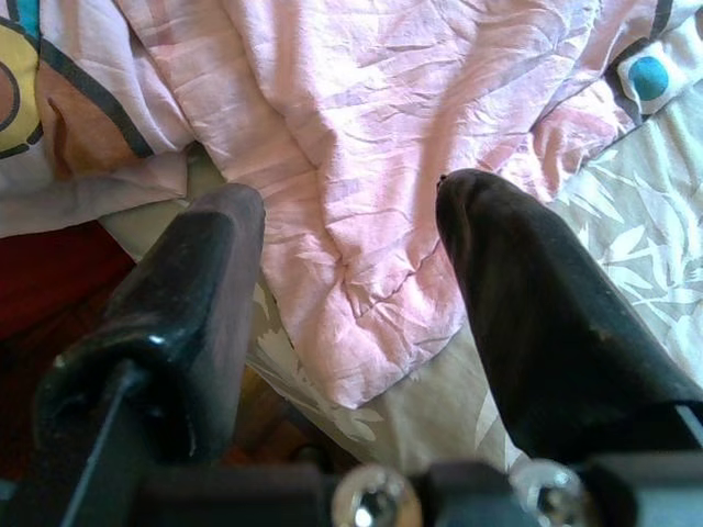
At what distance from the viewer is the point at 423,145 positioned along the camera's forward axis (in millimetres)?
269

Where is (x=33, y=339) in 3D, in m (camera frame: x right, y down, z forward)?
(-0.565, 0.146, 0.782)

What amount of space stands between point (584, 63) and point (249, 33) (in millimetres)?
216

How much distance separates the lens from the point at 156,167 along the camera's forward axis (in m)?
0.275

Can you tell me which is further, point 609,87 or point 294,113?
point 609,87

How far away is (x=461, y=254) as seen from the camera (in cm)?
9.0

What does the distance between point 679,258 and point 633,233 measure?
0.105 feet

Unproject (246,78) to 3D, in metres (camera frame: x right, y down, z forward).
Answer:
(-0.059, -0.104, 0.252)

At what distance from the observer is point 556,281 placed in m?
0.060

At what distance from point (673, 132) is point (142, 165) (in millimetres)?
358

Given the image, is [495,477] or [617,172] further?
[617,172]

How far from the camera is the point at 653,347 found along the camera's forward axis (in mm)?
60

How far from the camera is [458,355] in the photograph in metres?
0.261

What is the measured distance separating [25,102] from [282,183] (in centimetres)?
14.0

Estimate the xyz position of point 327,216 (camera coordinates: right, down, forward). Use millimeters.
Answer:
(-12, -24, 252)

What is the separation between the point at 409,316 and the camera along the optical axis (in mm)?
252

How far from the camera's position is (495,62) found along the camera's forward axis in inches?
10.72

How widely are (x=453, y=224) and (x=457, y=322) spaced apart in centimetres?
17.2

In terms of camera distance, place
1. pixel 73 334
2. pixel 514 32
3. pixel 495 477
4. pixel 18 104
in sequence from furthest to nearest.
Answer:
pixel 73 334 → pixel 514 32 → pixel 18 104 → pixel 495 477

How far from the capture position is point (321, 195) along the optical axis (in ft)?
0.833

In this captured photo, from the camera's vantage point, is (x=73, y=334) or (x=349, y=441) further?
(x=73, y=334)

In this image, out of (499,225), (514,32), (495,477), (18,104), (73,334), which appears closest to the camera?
(495,477)

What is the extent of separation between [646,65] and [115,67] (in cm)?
33.3
